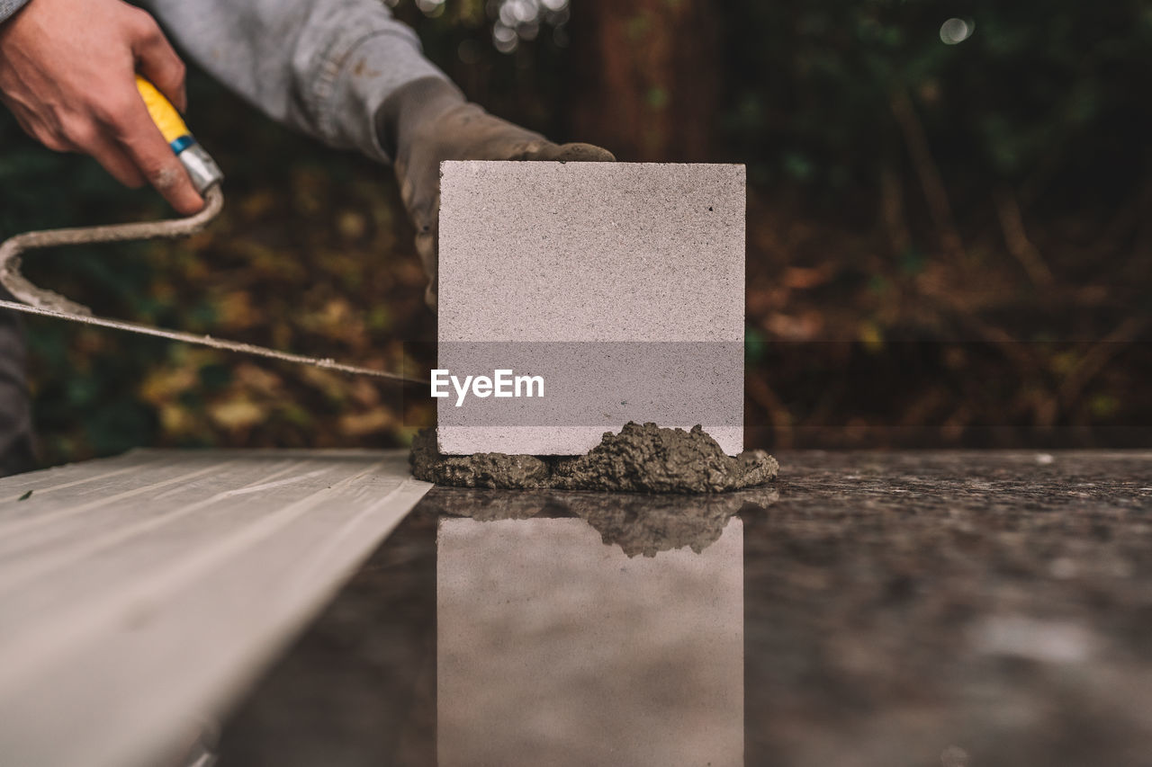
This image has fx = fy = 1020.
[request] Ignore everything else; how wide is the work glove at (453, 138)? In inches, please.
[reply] 5.1
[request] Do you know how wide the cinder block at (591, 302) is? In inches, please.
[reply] 6.3
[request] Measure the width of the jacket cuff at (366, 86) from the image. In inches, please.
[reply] 3.6
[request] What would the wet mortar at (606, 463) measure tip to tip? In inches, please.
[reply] 7.4
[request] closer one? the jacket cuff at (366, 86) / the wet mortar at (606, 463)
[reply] wet mortar
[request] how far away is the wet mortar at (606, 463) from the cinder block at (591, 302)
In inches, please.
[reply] 3.3
